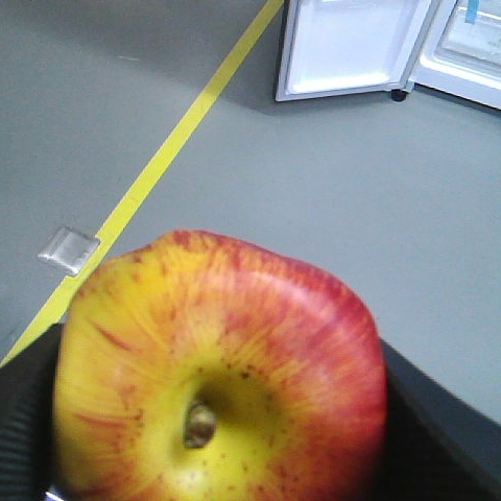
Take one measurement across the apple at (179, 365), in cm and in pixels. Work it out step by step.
Real size ≈ 6.4 cm
Edges: (57, 365), (383, 365)
Apparent size = 383 - 57 = 326 px
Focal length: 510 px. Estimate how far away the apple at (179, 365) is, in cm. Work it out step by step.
Distance from the camera = focal length * real size / apparent size = 510 * 6.4 / 326 = 10.0 cm
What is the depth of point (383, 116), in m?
1.54
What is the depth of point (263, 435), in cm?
10.5
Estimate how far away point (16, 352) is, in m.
1.20
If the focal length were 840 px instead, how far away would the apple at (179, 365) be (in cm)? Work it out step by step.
Distance from the camera = focal length * real size / apparent size = 840 * 6.4 / 326 = 16.5 cm
